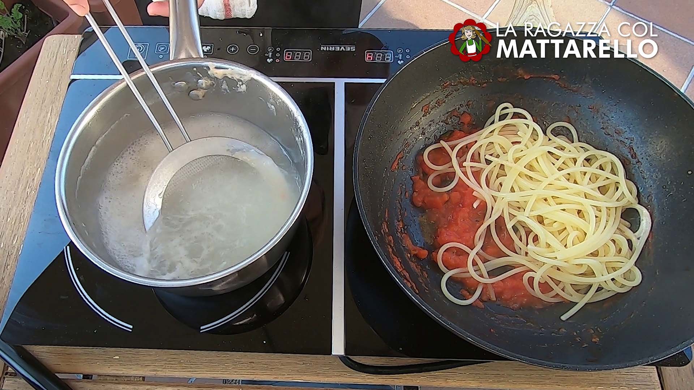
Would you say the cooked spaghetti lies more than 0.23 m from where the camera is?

yes

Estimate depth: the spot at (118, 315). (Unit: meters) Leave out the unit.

0.456

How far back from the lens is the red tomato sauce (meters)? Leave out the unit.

0.500

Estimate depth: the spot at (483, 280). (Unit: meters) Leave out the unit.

0.472

